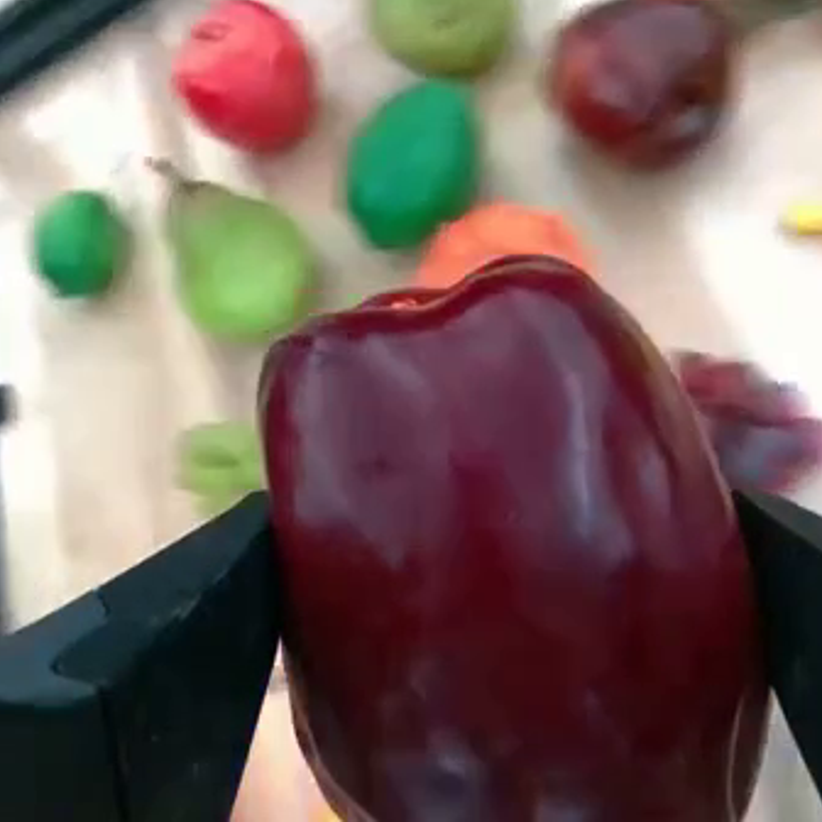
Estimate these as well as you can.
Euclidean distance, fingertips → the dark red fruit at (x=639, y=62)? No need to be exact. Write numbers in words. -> Twenty-eight centimetres
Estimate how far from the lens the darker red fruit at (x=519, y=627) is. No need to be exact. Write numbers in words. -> Eight centimetres
